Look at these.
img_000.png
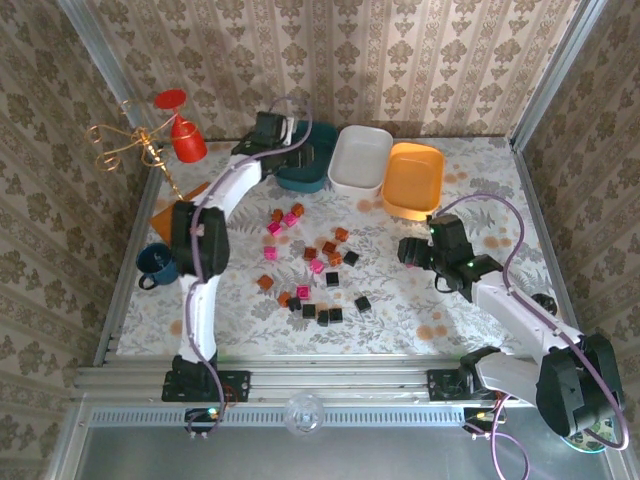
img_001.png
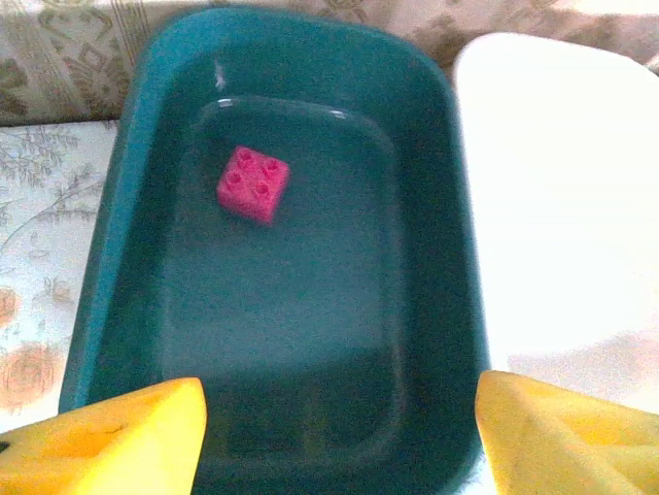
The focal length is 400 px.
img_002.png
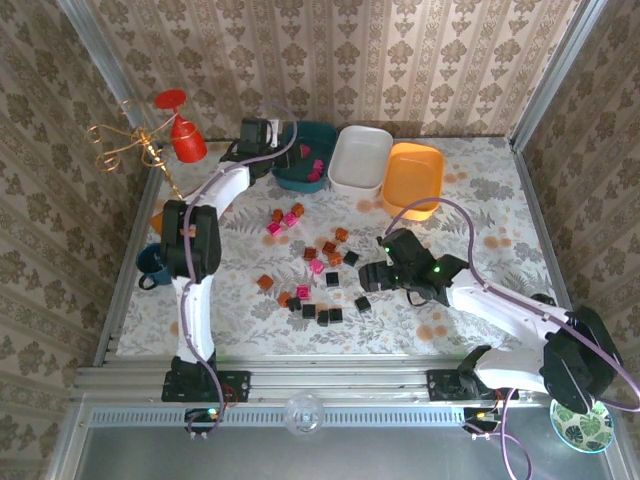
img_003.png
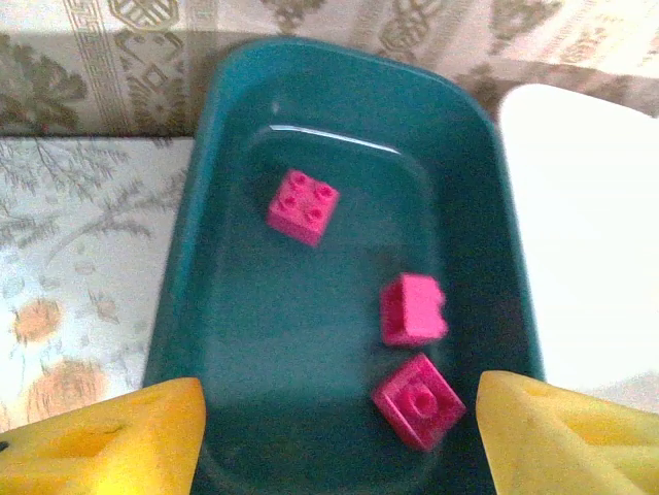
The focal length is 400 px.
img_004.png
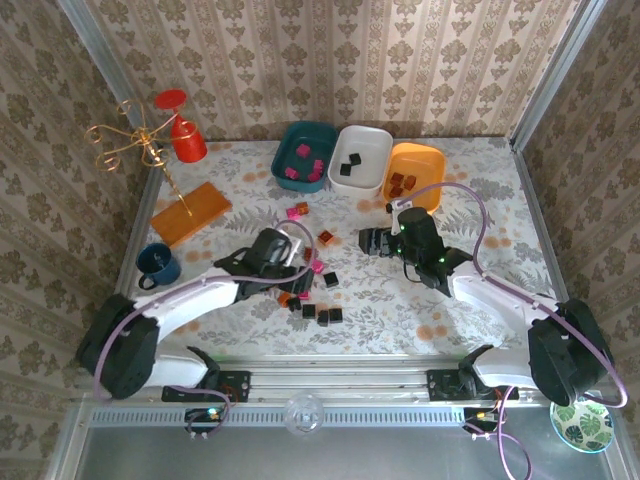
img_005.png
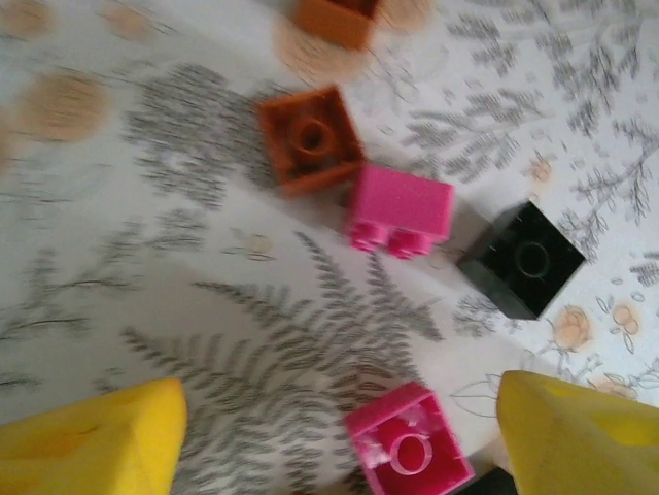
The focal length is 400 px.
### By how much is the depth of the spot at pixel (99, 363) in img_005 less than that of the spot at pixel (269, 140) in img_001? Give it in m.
0.118 m

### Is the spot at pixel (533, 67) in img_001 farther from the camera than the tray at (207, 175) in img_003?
yes

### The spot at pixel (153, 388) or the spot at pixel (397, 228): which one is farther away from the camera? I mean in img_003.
the spot at pixel (397, 228)

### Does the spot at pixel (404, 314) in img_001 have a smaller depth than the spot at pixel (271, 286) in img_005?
no

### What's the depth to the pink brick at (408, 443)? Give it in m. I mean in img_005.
0.134 m

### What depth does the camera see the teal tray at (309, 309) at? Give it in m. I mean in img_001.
0.229 m

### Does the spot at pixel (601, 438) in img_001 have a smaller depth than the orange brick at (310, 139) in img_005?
yes

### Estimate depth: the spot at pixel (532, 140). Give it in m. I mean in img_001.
0.307 m

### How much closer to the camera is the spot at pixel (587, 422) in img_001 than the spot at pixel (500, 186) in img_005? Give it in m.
0.104 m

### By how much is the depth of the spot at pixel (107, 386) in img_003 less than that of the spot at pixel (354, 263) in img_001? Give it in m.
0.056 m

